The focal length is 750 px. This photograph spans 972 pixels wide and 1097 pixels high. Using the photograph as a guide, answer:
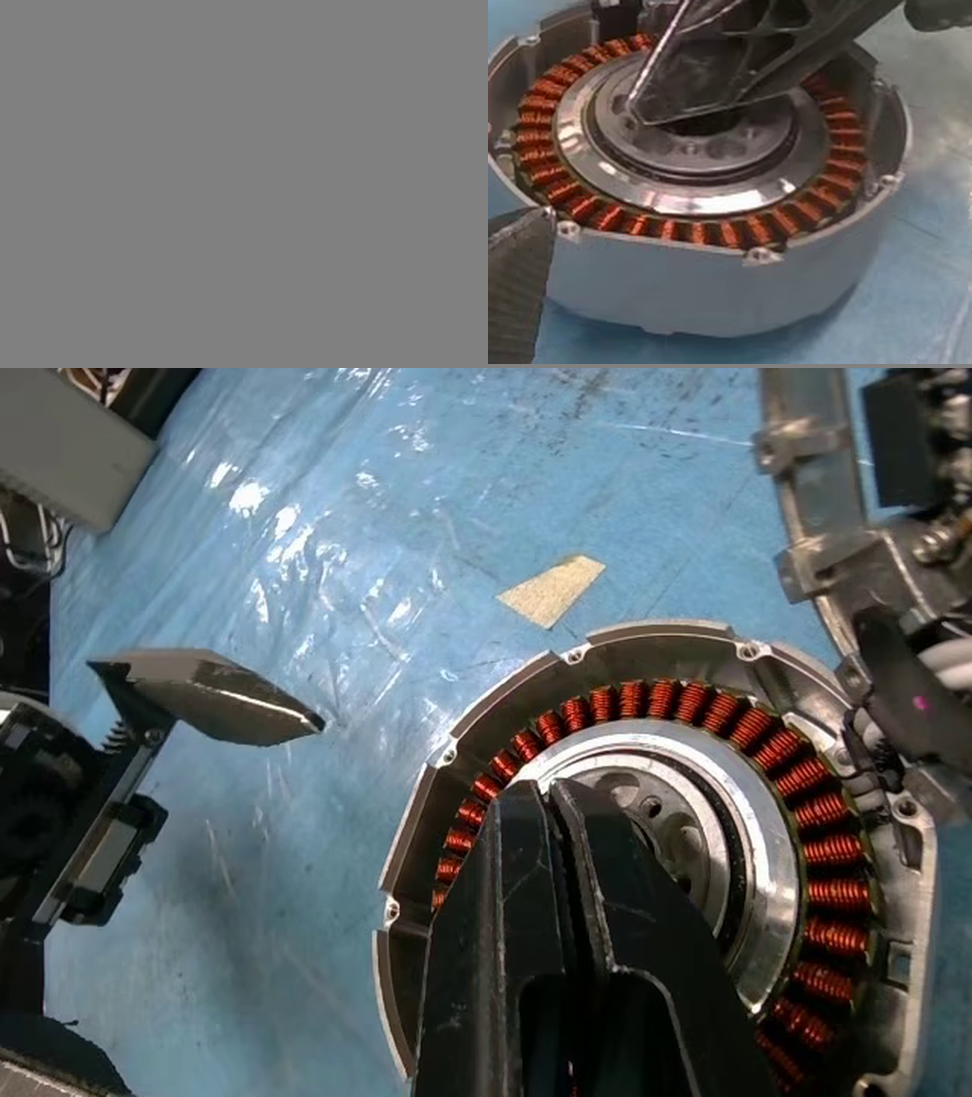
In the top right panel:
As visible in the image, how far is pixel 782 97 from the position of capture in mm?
172

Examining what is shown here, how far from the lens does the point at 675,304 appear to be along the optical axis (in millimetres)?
142

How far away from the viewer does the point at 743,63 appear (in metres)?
0.155

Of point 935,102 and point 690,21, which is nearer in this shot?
point 690,21

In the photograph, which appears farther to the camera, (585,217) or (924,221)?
(924,221)

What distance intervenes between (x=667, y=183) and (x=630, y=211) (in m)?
0.010

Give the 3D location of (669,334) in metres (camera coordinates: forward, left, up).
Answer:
(0.157, 0.013, -0.032)

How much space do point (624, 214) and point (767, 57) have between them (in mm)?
44

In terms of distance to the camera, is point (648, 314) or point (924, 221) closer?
point (648, 314)

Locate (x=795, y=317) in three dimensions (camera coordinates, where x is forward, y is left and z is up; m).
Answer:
(0.153, -0.014, -0.028)

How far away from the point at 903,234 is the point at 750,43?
6.6cm

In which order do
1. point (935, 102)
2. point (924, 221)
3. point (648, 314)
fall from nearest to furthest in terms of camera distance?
point (648, 314) → point (924, 221) → point (935, 102)

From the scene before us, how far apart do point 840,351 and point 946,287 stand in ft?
0.111

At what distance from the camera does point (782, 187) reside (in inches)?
6.10

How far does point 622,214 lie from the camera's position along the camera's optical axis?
14.6 cm

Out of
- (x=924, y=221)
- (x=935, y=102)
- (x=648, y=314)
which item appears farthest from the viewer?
(x=935, y=102)

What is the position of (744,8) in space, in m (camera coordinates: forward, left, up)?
(0.147, -0.003, 0.035)

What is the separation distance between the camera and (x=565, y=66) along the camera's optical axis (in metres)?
0.178

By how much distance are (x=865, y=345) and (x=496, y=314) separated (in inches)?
3.87

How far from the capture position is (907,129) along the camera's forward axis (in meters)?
0.165

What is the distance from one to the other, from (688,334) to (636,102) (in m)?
0.050

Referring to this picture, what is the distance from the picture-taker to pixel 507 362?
0.085 metres

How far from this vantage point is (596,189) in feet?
0.490
